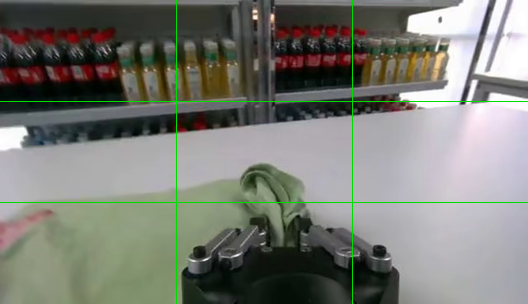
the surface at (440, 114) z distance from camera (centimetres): 62.3
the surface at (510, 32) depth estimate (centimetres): 207.1
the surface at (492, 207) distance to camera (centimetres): 31.4
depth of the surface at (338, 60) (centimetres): 113.9
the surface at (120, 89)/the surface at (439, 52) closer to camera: surface at (120, 89)
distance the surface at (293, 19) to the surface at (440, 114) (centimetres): 95.6
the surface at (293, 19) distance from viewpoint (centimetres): 133.9
